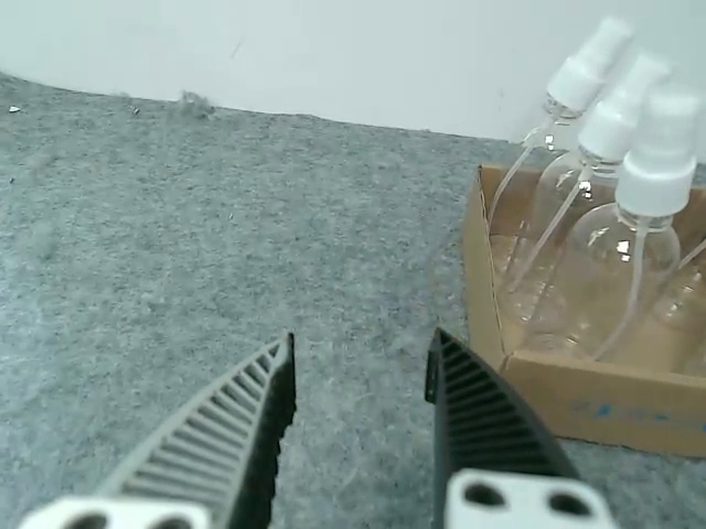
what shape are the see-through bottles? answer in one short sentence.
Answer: they're rounded bottles that narrow at the neck.
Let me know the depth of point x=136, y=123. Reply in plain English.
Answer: Looks like 18.6 inches.
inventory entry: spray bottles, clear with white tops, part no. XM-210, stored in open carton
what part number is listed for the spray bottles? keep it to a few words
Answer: XM-210
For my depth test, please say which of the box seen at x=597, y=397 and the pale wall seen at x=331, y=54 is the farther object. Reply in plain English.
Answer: That's the pale wall.
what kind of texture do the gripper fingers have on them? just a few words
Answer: a row of parallel ridges
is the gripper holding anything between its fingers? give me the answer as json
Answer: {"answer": "no"}
